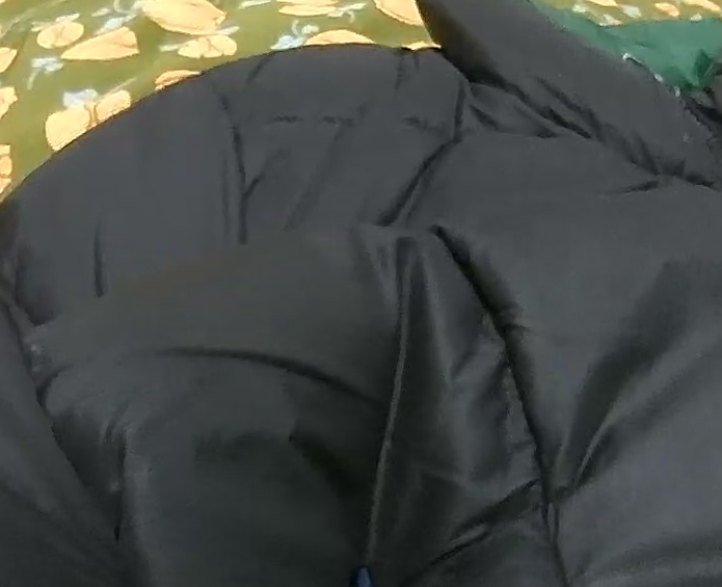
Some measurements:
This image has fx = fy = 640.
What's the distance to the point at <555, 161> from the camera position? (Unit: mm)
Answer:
The estimated depth of the point at <555, 161> from the camera is 186mm.
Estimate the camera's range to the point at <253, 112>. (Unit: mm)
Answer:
The depth of the point at <253, 112> is 186mm.
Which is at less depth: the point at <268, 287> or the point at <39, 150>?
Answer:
Between the point at <268, 287> and the point at <39, 150>, the lens is nearest to the point at <268, 287>.
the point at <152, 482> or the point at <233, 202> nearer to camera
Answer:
For the point at <152, 482> versus the point at <233, 202>, closer to the camera is the point at <152, 482>.
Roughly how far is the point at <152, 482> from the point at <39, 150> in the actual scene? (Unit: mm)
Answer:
The real-world distance between the point at <152, 482> and the point at <39, 150> is approximately 159mm.
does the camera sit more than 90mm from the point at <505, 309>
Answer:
yep
